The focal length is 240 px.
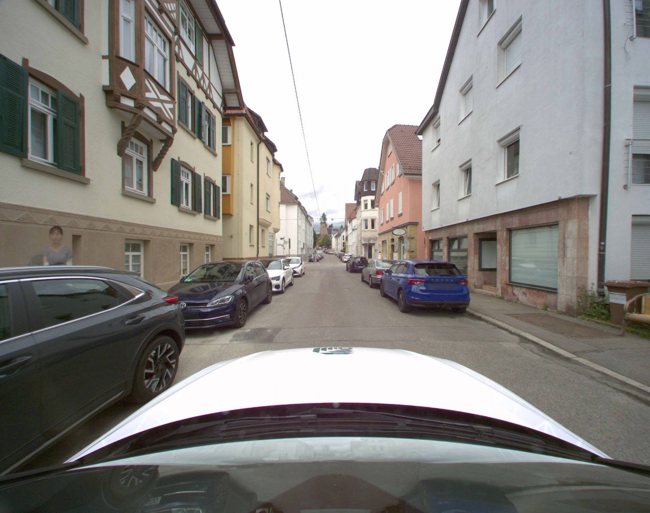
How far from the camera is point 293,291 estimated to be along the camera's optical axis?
407 inches

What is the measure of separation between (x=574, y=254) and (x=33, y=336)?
8.81 metres

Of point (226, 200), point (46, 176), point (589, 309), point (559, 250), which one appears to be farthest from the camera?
point (226, 200)

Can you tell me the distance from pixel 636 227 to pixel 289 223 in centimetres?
3865

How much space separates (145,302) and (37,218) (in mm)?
4400

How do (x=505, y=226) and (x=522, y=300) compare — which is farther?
(x=505, y=226)

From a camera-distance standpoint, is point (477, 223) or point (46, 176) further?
point (477, 223)

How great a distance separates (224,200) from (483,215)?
45.9 ft

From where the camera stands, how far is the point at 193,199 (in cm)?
1018

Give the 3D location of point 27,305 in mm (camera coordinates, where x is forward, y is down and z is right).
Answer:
(1735, 356, -2151)

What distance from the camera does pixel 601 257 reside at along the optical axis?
17.9ft

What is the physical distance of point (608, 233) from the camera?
5.56m

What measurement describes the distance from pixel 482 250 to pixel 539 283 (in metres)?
3.03

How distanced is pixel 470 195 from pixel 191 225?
11351 millimetres

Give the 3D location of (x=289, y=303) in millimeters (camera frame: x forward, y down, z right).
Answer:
(7884, 1555, -1289)

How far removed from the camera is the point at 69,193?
530 cm

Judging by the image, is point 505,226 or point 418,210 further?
point 418,210

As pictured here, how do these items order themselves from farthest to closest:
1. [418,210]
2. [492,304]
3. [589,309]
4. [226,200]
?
[418,210] > [226,200] > [492,304] > [589,309]

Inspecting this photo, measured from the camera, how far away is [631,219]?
18.5 ft

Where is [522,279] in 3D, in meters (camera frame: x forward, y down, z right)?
(7.41, 0.75, 5.90)

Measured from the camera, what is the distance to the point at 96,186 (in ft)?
19.5

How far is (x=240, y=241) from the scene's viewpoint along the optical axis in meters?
15.9

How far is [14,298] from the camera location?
5.28ft
